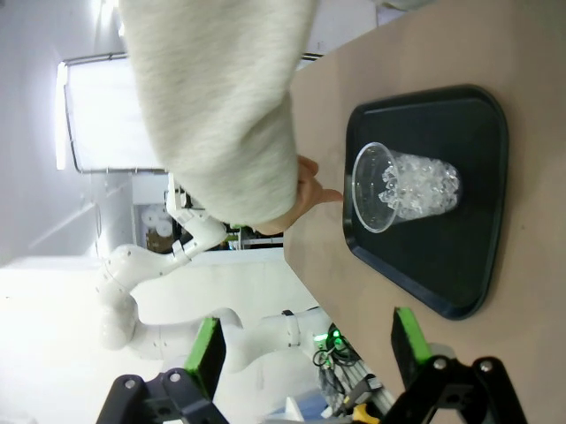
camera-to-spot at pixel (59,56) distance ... 2.4 m
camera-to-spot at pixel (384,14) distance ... 1.7 m
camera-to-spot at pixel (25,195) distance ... 2.1 m
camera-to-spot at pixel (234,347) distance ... 0.8 m
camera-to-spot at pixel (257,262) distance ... 2.0 m
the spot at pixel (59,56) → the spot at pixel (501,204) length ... 3.7 m
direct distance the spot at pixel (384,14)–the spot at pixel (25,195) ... 3.1 m
